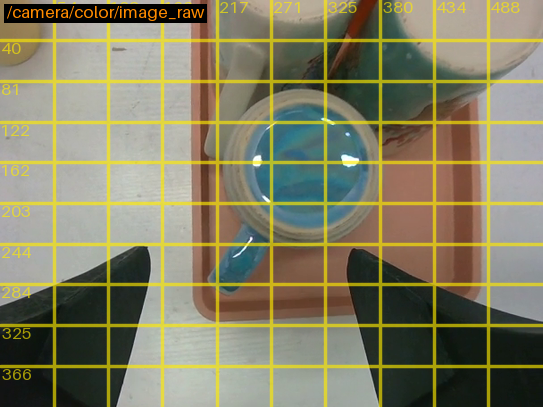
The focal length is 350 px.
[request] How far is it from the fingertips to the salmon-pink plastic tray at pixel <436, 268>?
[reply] Something like 0.21m.
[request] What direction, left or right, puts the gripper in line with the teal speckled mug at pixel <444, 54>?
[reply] Right, no doubt.
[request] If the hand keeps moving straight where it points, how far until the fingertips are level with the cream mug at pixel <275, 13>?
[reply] Estimated 0.09m.
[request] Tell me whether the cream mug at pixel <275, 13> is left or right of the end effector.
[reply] Easy: right.
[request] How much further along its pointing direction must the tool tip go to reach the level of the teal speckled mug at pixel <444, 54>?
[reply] Looks like 0.08m.
